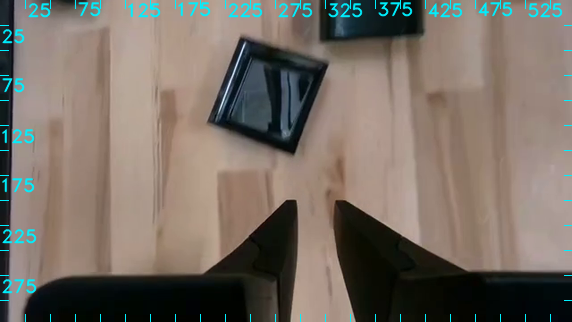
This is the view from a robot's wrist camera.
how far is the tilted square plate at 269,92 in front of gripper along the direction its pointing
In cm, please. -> Still 10.0 cm.
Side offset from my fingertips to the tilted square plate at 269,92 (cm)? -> 2.5 cm to the left to line up with the tilted square plate at 269,92.
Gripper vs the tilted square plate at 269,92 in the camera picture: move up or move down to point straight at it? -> Up, as the camera sees it.
